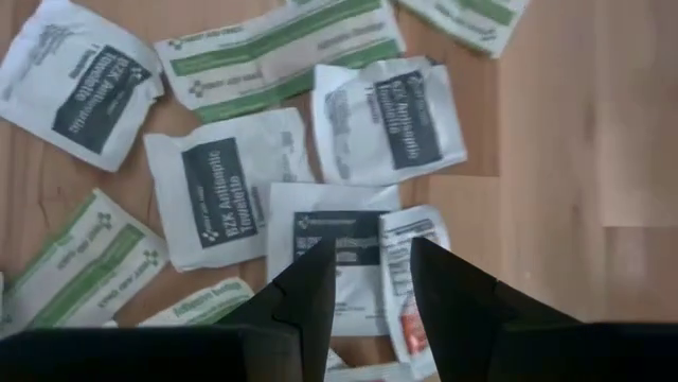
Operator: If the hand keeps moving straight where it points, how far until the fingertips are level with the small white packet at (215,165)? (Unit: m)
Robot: about 0.022 m
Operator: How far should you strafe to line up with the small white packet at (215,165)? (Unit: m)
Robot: left by 0.057 m
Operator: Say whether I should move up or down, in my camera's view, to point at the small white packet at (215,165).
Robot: up
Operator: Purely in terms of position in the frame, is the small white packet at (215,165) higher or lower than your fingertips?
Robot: higher
